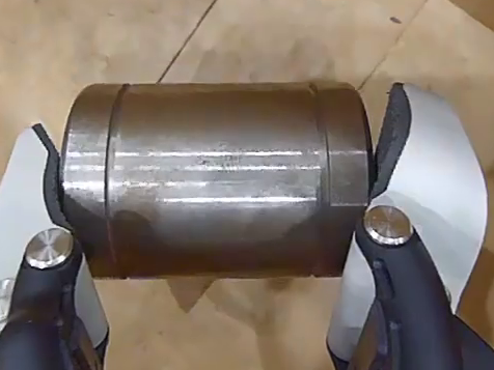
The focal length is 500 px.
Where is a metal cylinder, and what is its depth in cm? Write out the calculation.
Position in the image: (175, 178)
Edges: (216, 85), (218, 275)
Apparent size = √((218 − 216)² + (275 − 85)²) = 190 px
True size ≈ 4.3 cm
Depth = focal length × true size ÷ apparent size = 500 × 4.3 ÷ 190 = 11.3 cm
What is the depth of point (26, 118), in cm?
19.9
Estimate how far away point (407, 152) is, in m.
0.092
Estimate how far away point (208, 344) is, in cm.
18.9
